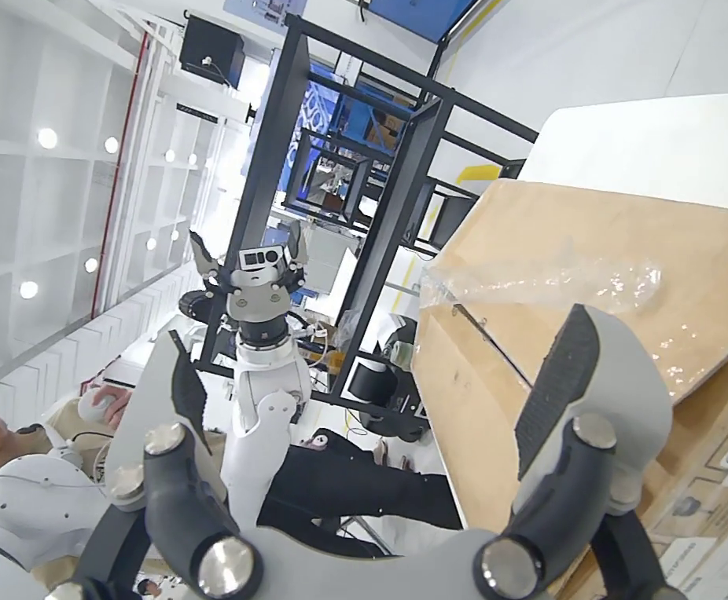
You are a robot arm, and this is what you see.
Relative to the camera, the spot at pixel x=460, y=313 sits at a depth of 34.9 cm.
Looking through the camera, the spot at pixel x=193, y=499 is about 7.0 cm away.
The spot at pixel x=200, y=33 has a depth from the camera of 295.1 cm.
